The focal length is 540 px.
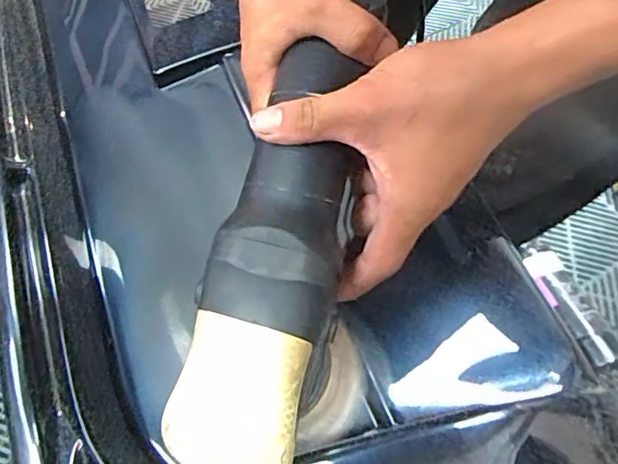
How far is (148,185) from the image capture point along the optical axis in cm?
49.2

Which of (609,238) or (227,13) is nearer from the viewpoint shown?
(227,13)

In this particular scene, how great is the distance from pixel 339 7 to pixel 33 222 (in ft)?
0.861

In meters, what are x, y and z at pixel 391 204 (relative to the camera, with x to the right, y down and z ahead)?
(0.037, -0.015, 0.279)

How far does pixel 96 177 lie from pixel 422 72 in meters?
0.315

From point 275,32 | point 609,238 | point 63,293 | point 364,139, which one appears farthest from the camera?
point 609,238

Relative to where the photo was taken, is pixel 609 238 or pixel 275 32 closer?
pixel 275 32

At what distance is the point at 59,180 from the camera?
41.4 cm

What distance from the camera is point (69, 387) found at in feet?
1.072

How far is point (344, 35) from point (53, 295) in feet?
0.835

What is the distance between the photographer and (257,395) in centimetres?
25.4

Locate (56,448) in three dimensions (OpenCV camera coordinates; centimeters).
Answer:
(-15.3, 13.1, 31.1)

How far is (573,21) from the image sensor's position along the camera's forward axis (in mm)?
246

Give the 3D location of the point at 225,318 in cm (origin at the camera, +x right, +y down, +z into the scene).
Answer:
(-4.1, 4.1, 26.0)

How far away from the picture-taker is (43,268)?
0.359 metres

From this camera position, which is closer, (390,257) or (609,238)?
(390,257)

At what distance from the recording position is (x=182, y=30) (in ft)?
1.538

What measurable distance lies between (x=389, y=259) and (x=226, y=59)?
26.3cm

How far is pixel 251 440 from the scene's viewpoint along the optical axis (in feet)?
0.811

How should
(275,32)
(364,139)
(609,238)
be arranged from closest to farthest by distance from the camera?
(364,139) < (275,32) < (609,238)

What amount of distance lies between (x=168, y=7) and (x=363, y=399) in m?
0.383

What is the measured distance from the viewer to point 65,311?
354 millimetres

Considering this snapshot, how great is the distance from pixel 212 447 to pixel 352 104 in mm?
170
